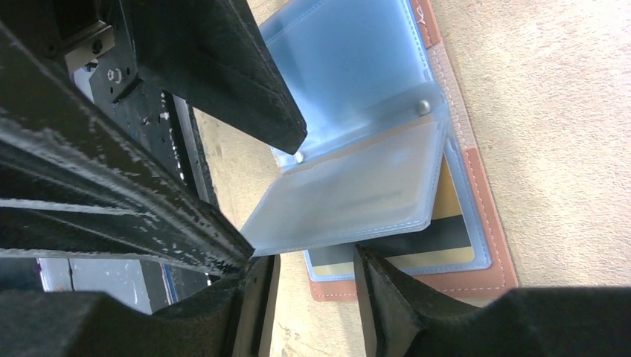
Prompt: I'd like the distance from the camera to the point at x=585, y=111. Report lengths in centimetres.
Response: 10.5 centimetres.

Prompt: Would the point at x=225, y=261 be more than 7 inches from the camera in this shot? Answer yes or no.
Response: No.

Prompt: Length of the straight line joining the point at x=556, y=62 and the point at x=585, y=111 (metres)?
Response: 0.019 metres.

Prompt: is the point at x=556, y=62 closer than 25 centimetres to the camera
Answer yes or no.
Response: Yes.

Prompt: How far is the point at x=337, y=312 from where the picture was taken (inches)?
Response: 7.2 inches.

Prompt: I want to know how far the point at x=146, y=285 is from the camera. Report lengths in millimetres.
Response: 320 millimetres.

